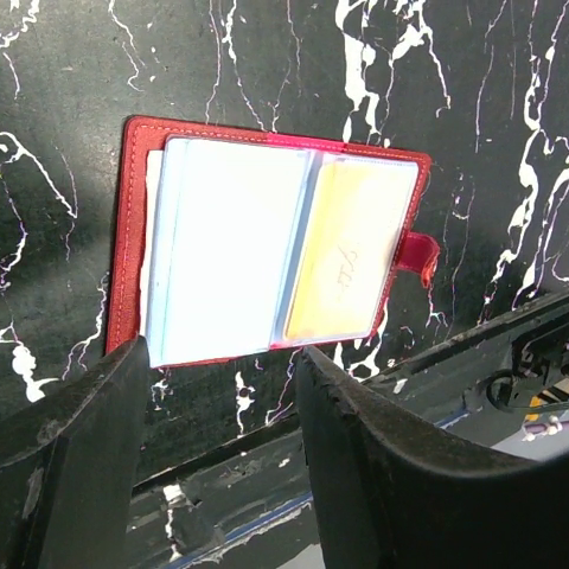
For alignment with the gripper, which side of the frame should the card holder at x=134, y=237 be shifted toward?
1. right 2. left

1

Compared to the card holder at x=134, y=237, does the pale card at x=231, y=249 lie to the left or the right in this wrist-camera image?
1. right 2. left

1

